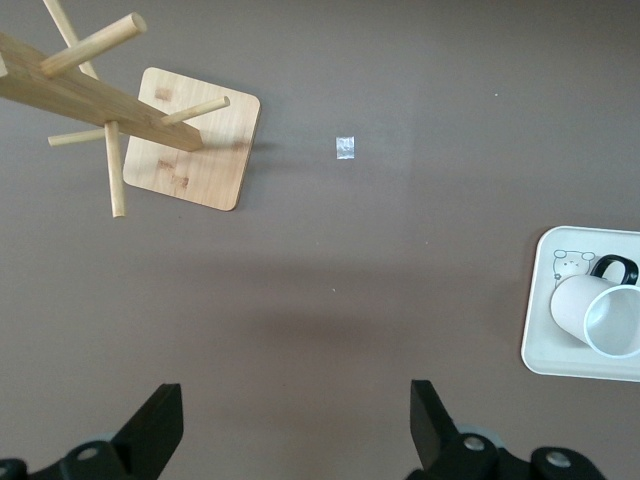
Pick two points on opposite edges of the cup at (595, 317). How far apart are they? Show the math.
Real size ≈ 11.8 cm
Opposite edges: (595, 264), (595, 350)
Size in the image = 350 − 264 = 86 px
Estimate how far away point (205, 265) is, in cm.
55.4
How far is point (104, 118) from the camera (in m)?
0.299
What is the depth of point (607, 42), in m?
0.510
